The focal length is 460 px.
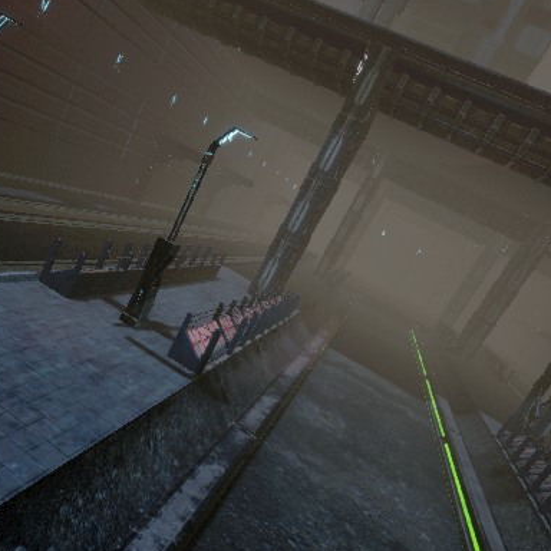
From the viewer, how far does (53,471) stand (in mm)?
5978

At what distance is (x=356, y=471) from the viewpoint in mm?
13064

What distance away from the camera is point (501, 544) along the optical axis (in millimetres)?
11665

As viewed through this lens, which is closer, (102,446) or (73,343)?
(102,446)

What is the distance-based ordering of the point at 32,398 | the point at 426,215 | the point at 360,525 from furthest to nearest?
the point at 426,215, the point at 360,525, the point at 32,398

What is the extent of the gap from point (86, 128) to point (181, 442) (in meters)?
20.6

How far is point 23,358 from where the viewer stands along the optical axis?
8080 mm

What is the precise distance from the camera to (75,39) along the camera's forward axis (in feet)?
71.0

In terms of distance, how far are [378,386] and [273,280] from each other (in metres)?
7.31

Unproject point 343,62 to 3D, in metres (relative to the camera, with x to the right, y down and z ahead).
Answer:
(2.71, -8.76, 20.40)

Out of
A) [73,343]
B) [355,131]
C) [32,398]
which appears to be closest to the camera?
[32,398]

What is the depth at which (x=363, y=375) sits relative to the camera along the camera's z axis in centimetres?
2326

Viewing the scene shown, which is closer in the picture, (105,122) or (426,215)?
(105,122)

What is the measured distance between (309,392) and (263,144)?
37768mm

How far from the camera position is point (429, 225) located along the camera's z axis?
2852 inches

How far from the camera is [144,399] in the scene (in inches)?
348

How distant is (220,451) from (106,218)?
53.8 feet

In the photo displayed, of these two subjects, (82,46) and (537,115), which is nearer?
(537,115)

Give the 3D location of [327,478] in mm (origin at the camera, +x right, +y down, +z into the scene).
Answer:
(1346, 5389, 11856)

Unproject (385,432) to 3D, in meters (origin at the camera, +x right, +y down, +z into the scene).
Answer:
(4.03, 5.94, 17.16)

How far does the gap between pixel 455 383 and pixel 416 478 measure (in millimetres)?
15722

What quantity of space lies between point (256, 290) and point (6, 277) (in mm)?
12659

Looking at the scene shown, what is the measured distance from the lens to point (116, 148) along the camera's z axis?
27.8 metres
